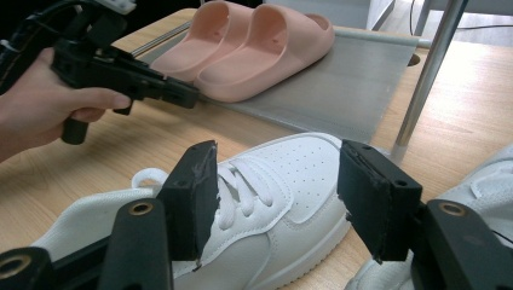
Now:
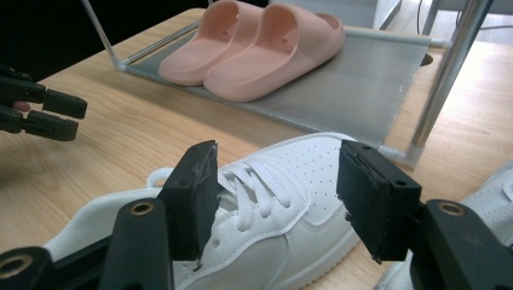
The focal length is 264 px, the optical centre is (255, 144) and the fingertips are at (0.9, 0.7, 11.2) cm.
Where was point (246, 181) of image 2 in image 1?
[230, 181]
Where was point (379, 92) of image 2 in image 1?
[366, 92]
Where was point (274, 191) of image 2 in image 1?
[256, 190]
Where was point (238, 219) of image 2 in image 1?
[220, 218]
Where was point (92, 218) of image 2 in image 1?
[77, 218]
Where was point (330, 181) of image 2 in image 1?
[313, 180]
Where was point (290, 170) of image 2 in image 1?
[274, 170]
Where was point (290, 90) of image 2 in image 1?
[280, 90]
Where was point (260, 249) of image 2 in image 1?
[241, 247]
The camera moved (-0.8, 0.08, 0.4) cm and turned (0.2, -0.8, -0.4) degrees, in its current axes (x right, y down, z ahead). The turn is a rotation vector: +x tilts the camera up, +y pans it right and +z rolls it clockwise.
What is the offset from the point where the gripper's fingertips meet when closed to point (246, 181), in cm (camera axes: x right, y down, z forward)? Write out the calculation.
Same point in image 1: (230, 181)
Lens distortion: small
Corrected for the turn = (230, 181) rotated by (-0.2, 0.8, 0.4) degrees = (233, 182)
Disparity in x = 233 - 246 = -13 px
Pixels from centre = 233 - 255 = -22 px
Depth = (focal length * move right - pixels from centre * move ahead) / disparity = (264 * (-0.8) - (-22) * 0.4) / (-13) = (-211.2 - (-8.8)) / (-13) = -202.4 / (-13) = 15.6 cm
Right of the camera = (x - centre x) * depth / focal length = (246 - 255) * 15.6 / 264 = -0.5 cm
Down from the camera = (y - centre y) * depth / focal length = (181 - 144) * 15.6 / 264 = 2.2 cm
Offset = (right, down, depth) - fingertips = (-0.5, 2.2, 15.6) - (0.9, 0.7, 11.2) = (-1.4, 1.5, 4.4) cm
Between the fingers? no
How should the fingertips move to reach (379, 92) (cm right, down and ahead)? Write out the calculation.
Same point in image 1: (366, 92)
Lens distortion: small
Corrected for the turn = (366, 92) rotated by (-0.2, 0.8, 0.4) degrees = (371, 93)
Disparity in x = 371 - 379 = -8 px, too small to triangulate
Depth by eye ~ 32.8 cm
Right of the camera = (x - centre x) * depth / focal length = (379 - 255) * 32.8 / 264 = 15.4 cm
Down from the camera = (y - centre y) * depth / focal length = (92 - 144) * 32.8 / 264 = -6.5 cm
Offset = (right, down, depth) - fingertips = (15.4, -6.5, 32.8) - (0.9, 0.7, 11.2) = (14.5, -7.2, 21.6) cm
Between the fingers? no
